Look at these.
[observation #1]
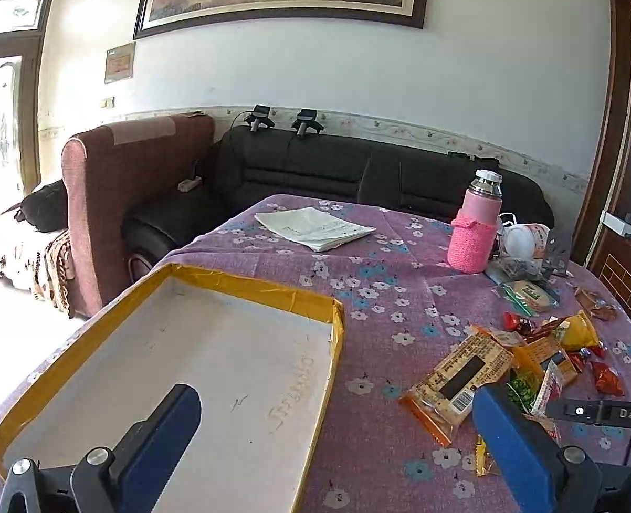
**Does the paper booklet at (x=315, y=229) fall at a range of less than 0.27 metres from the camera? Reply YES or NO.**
NO

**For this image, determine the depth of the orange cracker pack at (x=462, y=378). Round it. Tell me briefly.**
The orange cracker pack at (x=462, y=378) sits about 0.3 metres away.

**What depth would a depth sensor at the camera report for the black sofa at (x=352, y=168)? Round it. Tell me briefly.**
Estimated at 1.6 metres.

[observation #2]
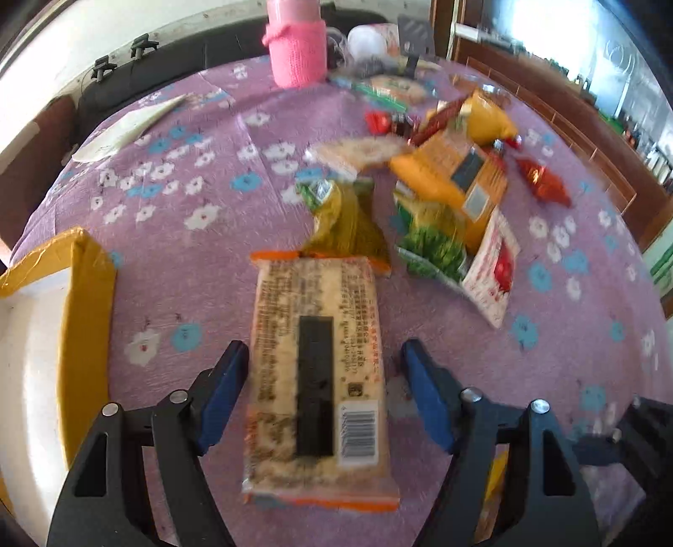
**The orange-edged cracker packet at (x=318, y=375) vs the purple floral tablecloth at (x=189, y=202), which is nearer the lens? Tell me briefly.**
It looks like the orange-edged cracker packet is nearer.

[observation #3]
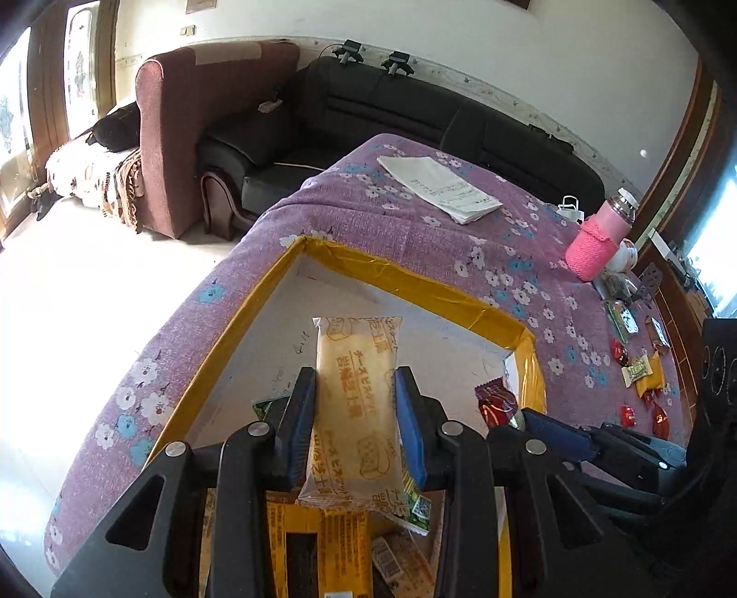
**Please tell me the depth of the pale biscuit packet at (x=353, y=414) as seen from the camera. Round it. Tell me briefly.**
About 0.1 metres from the camera.

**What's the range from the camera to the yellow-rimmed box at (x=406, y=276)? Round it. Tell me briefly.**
Maybe 0.2 metres.

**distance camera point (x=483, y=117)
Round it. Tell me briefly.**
It's about 1.1 metres away.

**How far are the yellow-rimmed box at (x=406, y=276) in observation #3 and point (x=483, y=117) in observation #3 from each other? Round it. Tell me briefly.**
About 1.4 metres.

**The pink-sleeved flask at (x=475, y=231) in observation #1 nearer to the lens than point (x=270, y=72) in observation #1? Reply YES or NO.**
YES

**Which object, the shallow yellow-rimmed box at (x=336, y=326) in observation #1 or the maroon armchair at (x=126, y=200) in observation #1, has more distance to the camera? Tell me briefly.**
the maroon armchair

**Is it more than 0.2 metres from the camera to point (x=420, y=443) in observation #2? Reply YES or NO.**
NO

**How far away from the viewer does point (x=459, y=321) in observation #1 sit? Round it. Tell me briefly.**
Point (x=459, y=321) in observation #1 sits about 0.4 metres away.

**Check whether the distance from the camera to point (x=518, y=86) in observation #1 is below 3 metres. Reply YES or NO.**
YES

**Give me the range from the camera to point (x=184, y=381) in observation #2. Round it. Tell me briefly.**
I'd estimate 0.1 metres.

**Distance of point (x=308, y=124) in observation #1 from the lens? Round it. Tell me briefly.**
Point (x=308, y=124) in observation #1 sits about 1.7 metres away.

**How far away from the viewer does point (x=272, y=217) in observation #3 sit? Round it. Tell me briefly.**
Roughly 0.3 metres.

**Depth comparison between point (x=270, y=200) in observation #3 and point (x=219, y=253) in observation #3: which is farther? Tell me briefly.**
It would be point (x=219, y=253) in observation #3.

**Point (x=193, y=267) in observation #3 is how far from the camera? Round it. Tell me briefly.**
I'd estimate 1.2 metres.

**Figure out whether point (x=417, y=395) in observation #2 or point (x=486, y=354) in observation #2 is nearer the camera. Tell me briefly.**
It looks like point (x=417, y=395) in observation #2 is nearer.

